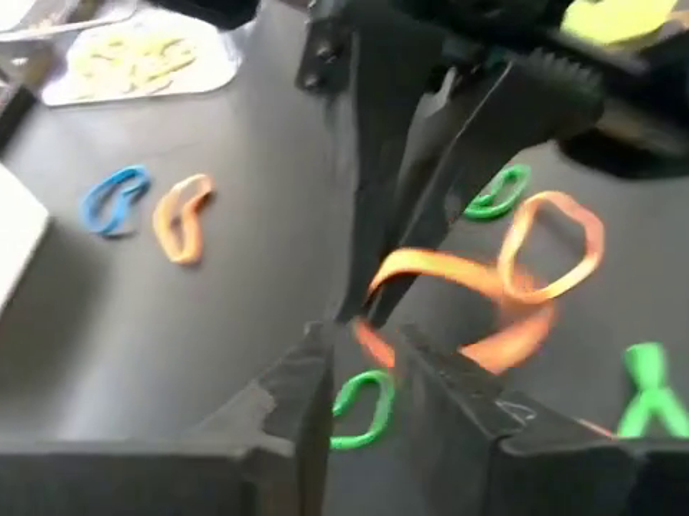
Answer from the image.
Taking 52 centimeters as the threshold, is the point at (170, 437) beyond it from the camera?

No

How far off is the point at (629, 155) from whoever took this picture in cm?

About 16.6 centimeters

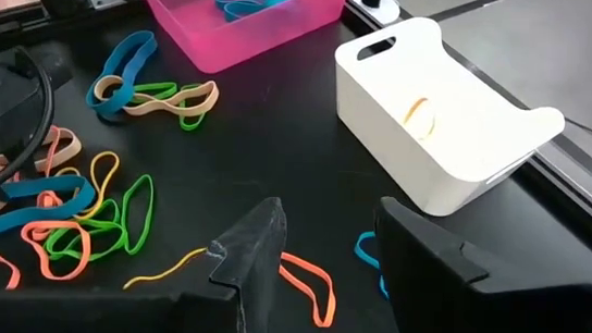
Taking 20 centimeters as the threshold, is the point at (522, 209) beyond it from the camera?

Yes

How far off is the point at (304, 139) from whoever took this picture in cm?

About 39.8 centimeters

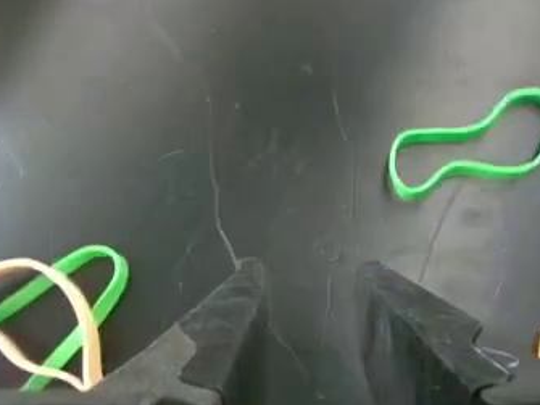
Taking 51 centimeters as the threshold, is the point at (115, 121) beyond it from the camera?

No

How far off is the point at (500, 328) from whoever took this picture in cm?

About 18.5 centimeters

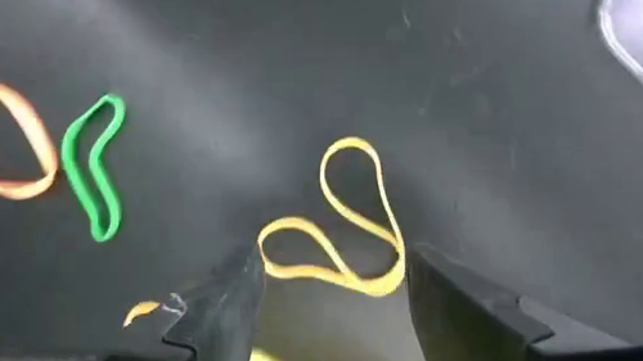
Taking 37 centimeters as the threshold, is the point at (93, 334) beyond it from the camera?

No

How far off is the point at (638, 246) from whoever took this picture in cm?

About 20.8 centimeters

